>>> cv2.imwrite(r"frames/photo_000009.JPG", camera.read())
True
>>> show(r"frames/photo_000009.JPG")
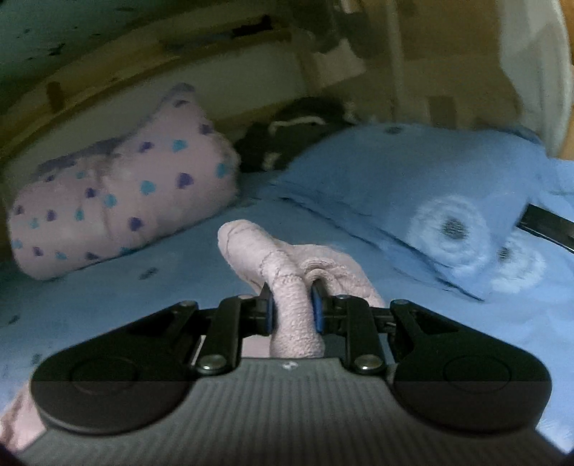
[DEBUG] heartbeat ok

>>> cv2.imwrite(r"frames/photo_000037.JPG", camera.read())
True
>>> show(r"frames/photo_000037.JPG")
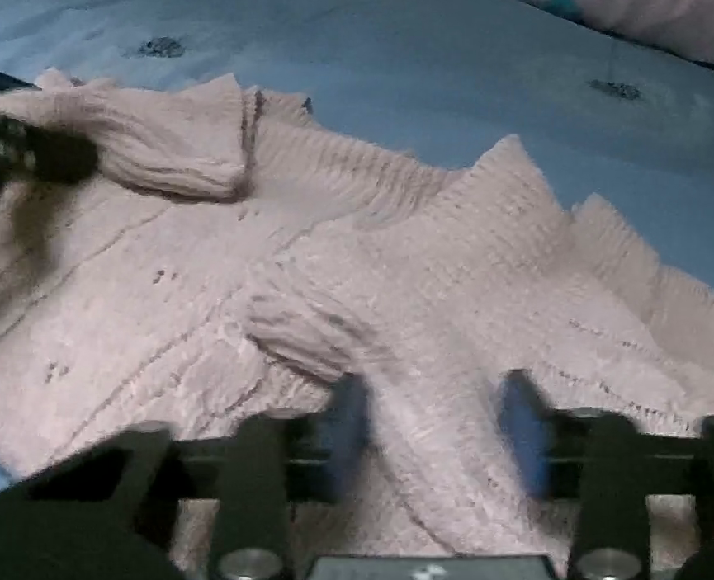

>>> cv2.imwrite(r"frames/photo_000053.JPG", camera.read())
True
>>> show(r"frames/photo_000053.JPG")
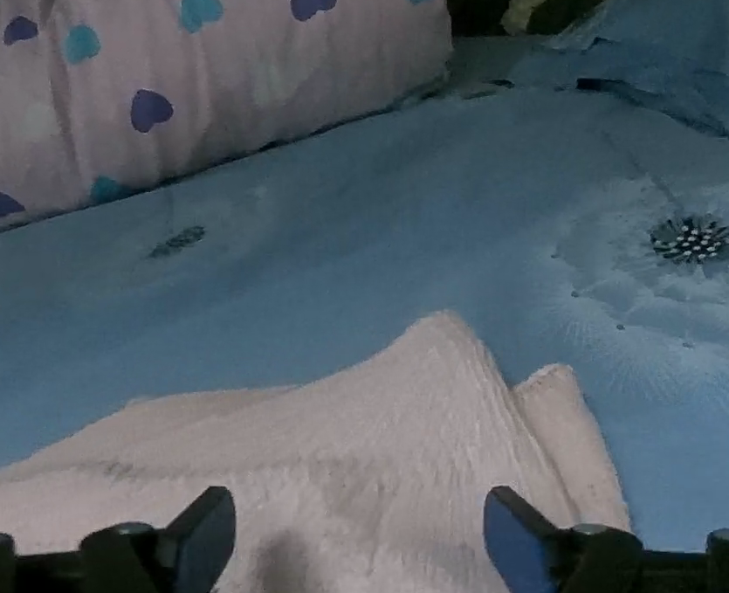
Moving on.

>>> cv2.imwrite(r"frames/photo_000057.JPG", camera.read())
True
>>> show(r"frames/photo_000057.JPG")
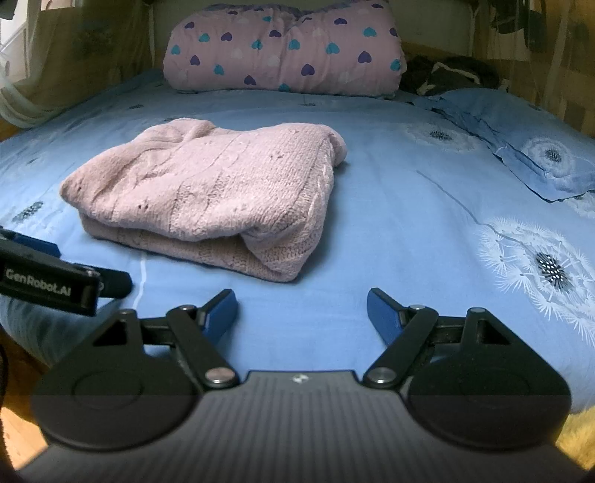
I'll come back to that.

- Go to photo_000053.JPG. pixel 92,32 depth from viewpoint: 0.545 metres
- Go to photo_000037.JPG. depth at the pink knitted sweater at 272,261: 0.169 metres
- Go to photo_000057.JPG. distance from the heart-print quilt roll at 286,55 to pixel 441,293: 0.840 metres
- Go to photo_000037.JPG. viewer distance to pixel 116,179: 0.216 metres
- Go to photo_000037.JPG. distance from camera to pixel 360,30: 0.480 metres
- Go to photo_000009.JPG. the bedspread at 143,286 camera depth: 0.499 metres
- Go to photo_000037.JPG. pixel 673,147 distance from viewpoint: 0.380 metres
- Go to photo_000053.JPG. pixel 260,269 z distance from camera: 0.391 metres
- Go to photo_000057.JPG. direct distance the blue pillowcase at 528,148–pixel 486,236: 0.325 metres
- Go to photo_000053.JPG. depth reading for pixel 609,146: 0.430 metres
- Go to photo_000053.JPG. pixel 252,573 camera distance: 0.158 metres
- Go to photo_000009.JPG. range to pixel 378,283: 0.332 metres
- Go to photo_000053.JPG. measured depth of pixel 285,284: 0.356 metres
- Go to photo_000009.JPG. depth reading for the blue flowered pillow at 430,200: 0.349 metres
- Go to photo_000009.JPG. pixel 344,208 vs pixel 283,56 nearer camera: Pixel 344,208
